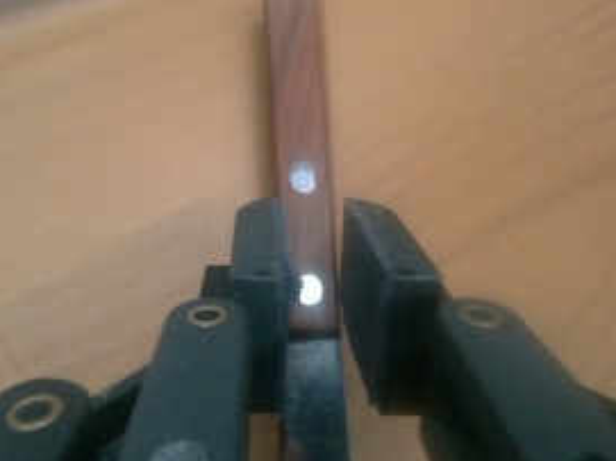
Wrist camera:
Input: From this vantage point, how far off is the spot at pixel (558, 298)?
Output: 155 millimetres.
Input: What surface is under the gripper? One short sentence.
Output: It is a light brown, wood-grained surface.
Input: Which is farther out, the spot at pixel (80, 298) or the spot at pixel (242, 282)?
Output: The spot at pixel (80, 298).
Input: Who is nearer to the camera, the handle @ (296, 98) or the spot at pixel (212, 321)?
Output: The spot at pixel (212, 321).
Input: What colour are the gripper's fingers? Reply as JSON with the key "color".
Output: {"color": "black"}
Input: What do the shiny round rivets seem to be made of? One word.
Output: Metal
